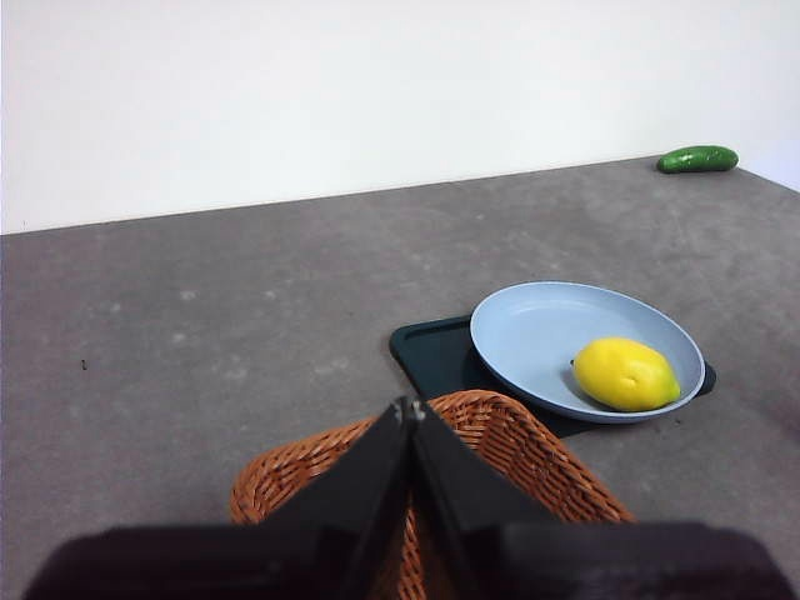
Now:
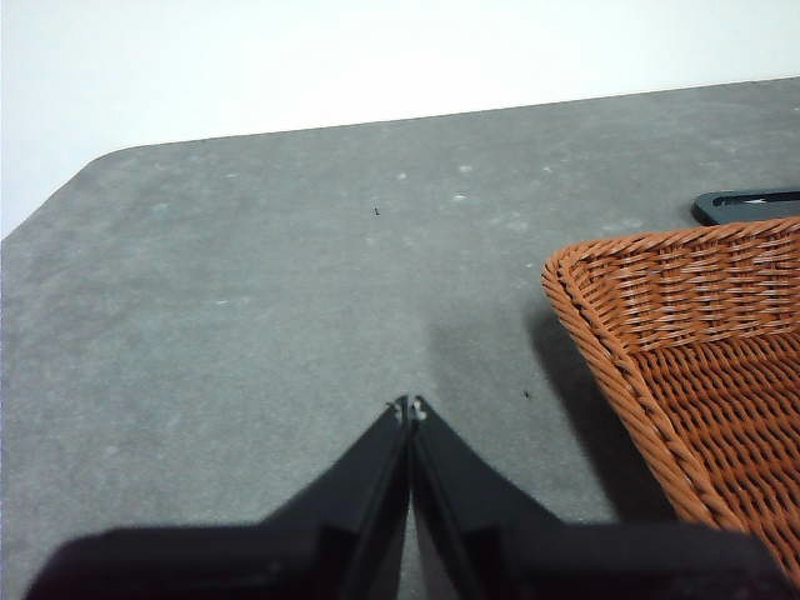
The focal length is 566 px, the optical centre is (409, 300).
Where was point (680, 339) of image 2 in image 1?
hidden
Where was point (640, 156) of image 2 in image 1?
[354, 276]
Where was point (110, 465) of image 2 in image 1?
out of view
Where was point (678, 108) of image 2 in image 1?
[389, 213]
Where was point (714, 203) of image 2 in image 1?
[404, 338]
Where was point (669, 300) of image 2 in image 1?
hidden
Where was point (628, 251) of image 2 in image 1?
[313, 454]
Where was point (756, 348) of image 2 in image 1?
hidden
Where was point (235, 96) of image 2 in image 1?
out of view
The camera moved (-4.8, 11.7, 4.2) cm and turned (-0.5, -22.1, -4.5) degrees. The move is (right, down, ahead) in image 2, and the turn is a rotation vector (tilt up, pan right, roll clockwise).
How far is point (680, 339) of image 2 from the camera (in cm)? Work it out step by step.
Match in image 1: hidden, so can't triangulate
Depth ~ 31.2 cm
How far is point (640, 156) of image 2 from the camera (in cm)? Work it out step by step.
Match in image 1: (354, 276)
Lens distortion: small
Corrected for the turn = (354, 276) rotated by (0.5, 22.1, 4.5) degrees = (579, 274)
Shift in y = 274 - 156 = 118 px
Pixels from centre = 274 - 300 = -26 px
Depth = (focal length * move down - pixels from centre * move ahead) / shift = (566 * 11.7 - (-26) * 4.2) / 118 = (6622.2 - (-109.2)) / 118 = 6731.4 / 118 = 57.0 cm
